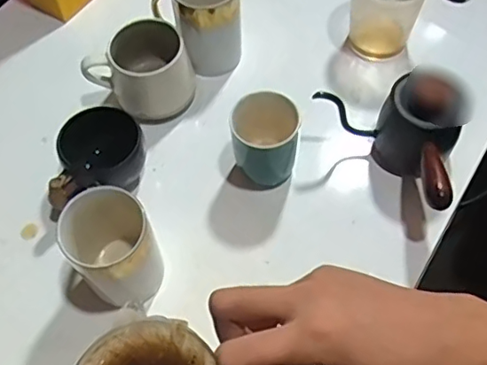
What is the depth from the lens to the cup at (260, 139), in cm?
56.6
